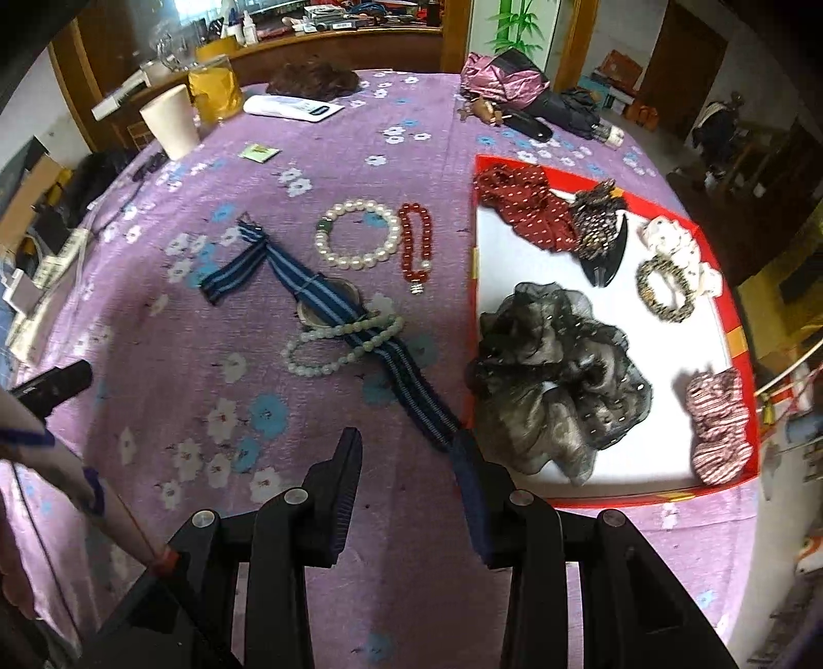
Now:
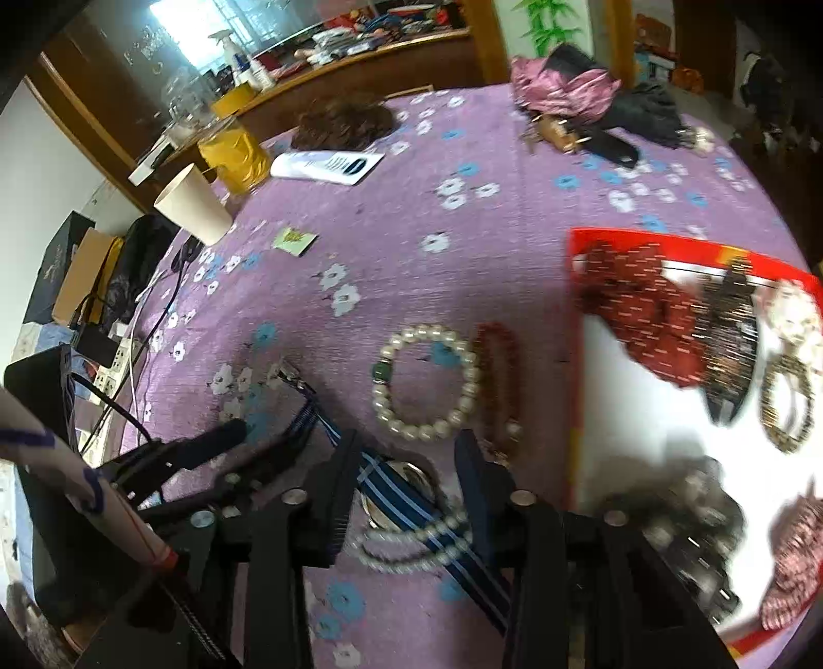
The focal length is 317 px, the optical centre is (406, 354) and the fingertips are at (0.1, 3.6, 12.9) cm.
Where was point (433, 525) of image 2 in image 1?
[359, 321]
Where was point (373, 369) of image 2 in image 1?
[317, 225]
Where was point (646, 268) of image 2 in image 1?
[531, 181]
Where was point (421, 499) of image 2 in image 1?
[349, 303]
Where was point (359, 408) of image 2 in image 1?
[303, 252]
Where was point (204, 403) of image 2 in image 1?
[155, 264]
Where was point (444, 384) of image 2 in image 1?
[373, 236]
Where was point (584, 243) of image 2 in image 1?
[487, 164]
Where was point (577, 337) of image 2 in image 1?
[476, 220]
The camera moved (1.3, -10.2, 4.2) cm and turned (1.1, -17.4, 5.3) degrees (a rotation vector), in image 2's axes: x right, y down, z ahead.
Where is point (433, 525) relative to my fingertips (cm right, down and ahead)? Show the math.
Match in image 1: (359, 321)
Lens distortion: too large to triangulate
Estimated depth ≈ 14.2 cm
Right of the camera ≈ 1.4 cm
Down from the camera ≈ 8.5 cm
Offset = (right, down, depth) − fingertips = (1.4, 8.5, 14.2) − (0.1, 3.6, 12.9) = (1.3, 4.9, 1.3) cm
Between the fingers? no
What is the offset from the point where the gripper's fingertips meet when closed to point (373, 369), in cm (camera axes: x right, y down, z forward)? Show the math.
Match in image 1: (317, 225)
Lens distortion: too large to triangulate
Estimated depth ≈ 19.6 cm
Right of the camera = (x − centre x) × depth / focal length = (373 − 406) × 19.6 / 317 = -2.0 cm
Down from the camera = (y − centre y) × depth / focal length = (369 − 354) × 19.6 / 317 = 0.9 cm
Offset = (right, down, depth) − fingertips = (-2.0, 0.9, 19.6) − (0.1, 3.6, 12.9) = (-2.1, -2.7, 6.7) cm
Between the fingers? no
